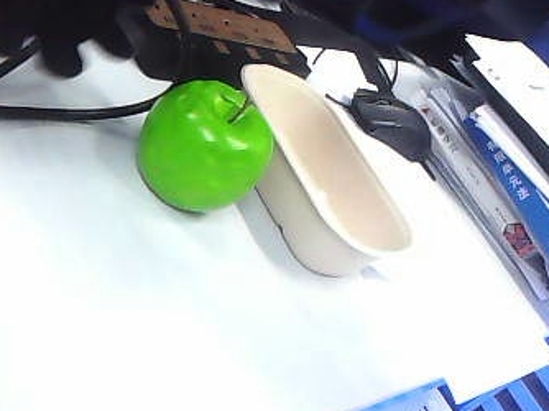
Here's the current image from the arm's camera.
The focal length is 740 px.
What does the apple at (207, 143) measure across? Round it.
Probably around 0.08 m.
